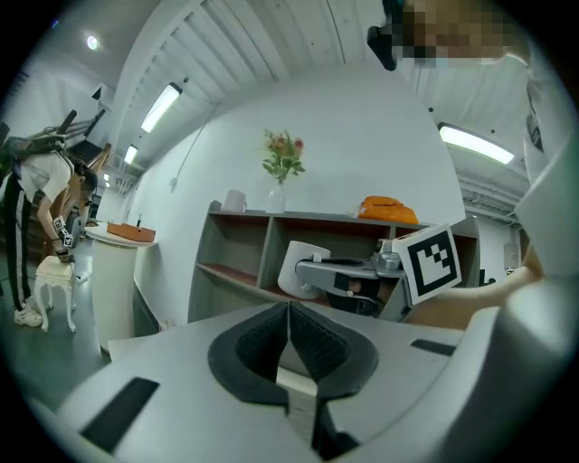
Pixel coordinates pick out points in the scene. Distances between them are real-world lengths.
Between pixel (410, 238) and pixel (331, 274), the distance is 9.1 cm.
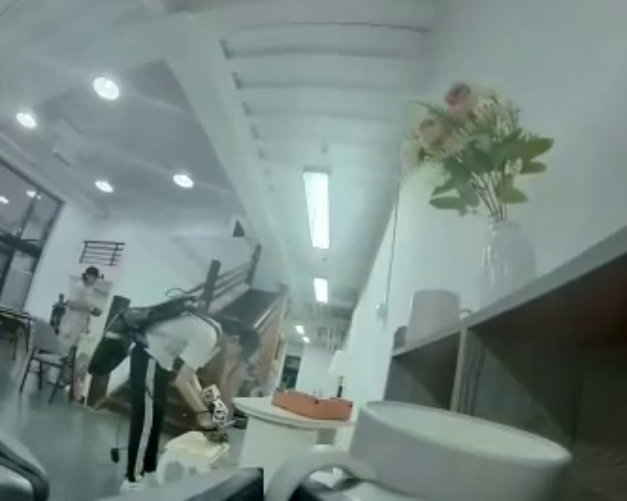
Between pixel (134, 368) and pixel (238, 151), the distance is 176.8 cm.
